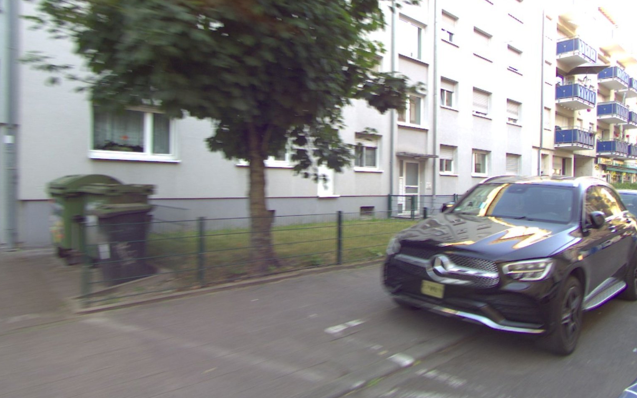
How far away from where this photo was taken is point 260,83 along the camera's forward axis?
5.25 meters

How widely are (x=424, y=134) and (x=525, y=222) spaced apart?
13.1 meters

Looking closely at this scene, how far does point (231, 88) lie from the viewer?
4.67 metres

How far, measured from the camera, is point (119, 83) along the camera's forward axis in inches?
214

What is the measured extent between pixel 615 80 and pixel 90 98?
128 ft

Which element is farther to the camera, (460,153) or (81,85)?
(460,153)

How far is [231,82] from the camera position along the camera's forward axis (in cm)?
467

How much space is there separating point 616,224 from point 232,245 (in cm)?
575

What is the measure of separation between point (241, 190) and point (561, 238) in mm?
8310

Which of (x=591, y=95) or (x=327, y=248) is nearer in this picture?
(x=327, y=248)

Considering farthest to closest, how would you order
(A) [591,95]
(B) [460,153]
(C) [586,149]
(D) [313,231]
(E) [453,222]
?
(C) [586,149]
(A) [591,95]
(B) [460,153]
(D) [313,231]
(E) [453,222]

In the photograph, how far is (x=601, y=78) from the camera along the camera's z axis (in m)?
32.7

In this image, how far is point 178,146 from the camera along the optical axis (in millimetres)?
10017

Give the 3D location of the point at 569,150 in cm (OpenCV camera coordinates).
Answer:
(1703, -318, 2874)

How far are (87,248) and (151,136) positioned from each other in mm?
5974

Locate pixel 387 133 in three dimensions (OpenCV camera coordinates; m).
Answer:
(2.56, -2.32, 15.41)

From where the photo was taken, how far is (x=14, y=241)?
794cm

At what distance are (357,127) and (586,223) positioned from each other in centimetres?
1013

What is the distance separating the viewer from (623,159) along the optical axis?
36.7m

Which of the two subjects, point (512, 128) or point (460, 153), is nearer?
point (460, 153)

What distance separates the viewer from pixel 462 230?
429 centimetres

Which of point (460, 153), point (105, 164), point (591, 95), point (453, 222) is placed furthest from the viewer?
point (591, 95)

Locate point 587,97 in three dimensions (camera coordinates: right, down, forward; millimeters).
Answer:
(17033, -6249, 26763)
